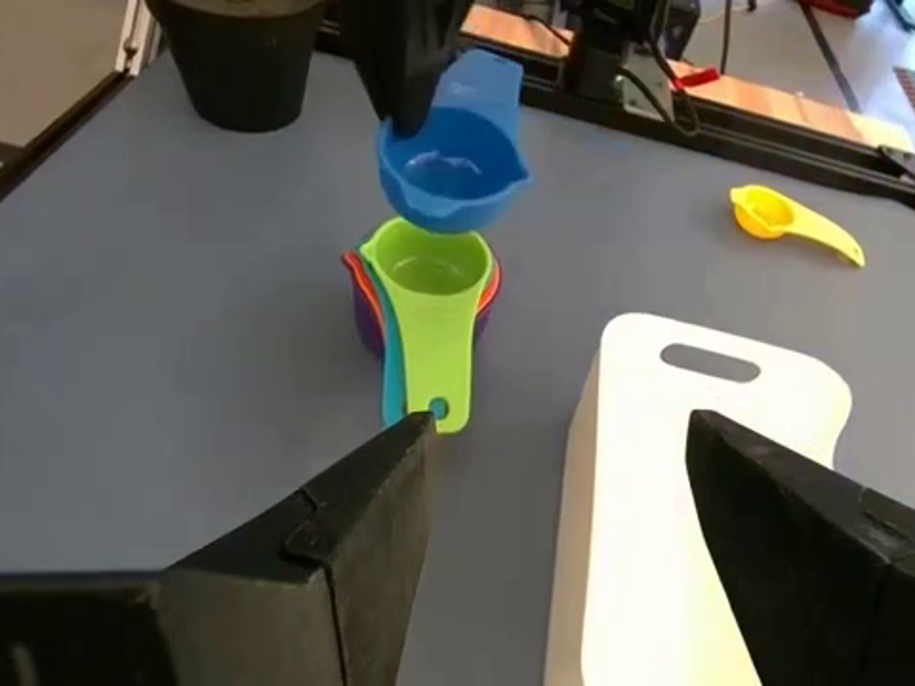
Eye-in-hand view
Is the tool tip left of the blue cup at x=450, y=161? No
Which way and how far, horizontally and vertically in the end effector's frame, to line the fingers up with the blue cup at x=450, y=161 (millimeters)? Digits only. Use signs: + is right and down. (-38, -36)
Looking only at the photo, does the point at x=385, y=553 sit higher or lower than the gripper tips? Lower
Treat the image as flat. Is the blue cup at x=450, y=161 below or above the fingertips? Above
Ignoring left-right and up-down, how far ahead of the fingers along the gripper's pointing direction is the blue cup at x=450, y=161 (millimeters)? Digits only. 202
